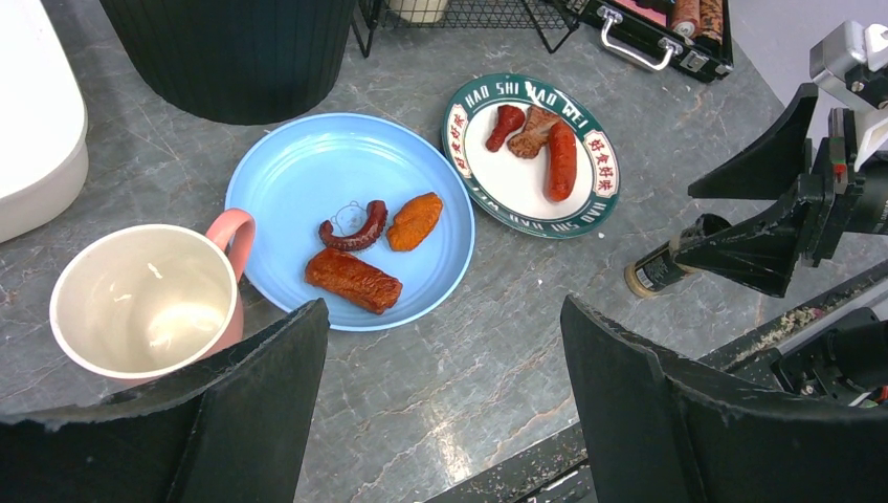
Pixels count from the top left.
Query: Suppose a camera move to centre the pink-handled mug is too large. Which side of centre will the pink-handled mug end up on, right or left? Return JSON.
Result: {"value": "right"}
Query: If a printed copy of the photo were rotated by 180 degrees twice, where would the pink-handled mug be, left or right? Return JSON.
Result: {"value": "left"}
